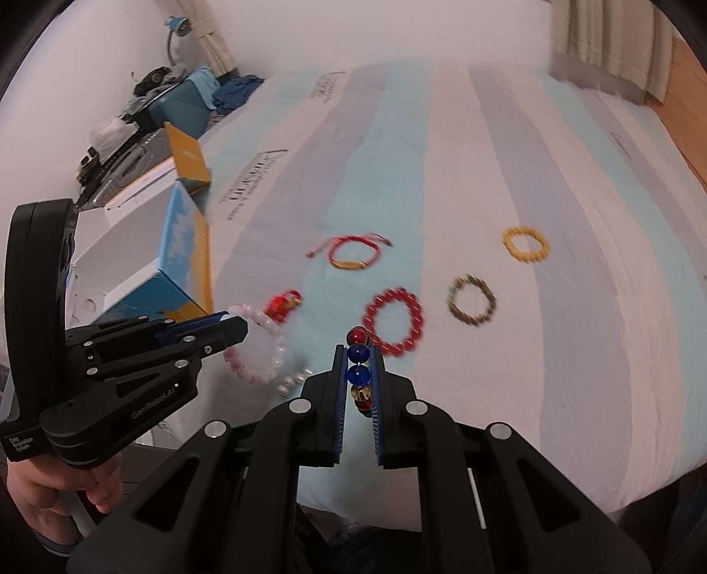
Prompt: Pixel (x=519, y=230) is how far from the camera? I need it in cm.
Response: 33 centimetres

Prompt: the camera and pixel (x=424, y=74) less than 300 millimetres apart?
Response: No

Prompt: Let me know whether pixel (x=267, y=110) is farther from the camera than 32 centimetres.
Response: Yes

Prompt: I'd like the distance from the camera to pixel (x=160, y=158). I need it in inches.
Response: 29 inches

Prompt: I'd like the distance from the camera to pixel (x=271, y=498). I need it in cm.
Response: 4 centimetres

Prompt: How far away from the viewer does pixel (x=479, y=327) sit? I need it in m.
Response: 0.28 metres

